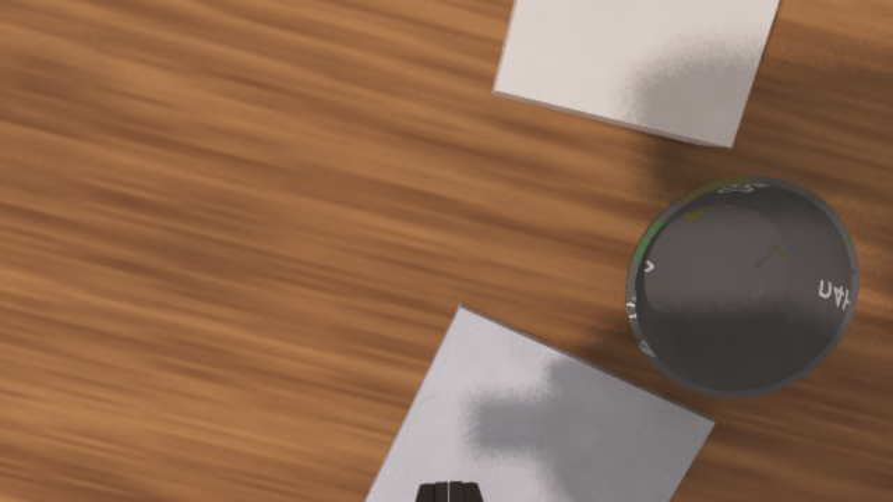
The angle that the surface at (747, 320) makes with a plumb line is 90°.
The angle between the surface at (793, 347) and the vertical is 22°.
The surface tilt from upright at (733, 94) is 90°.
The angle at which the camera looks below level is 79°.
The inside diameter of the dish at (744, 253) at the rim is 54 millimetres.
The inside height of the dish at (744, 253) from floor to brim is 17 millimetres.
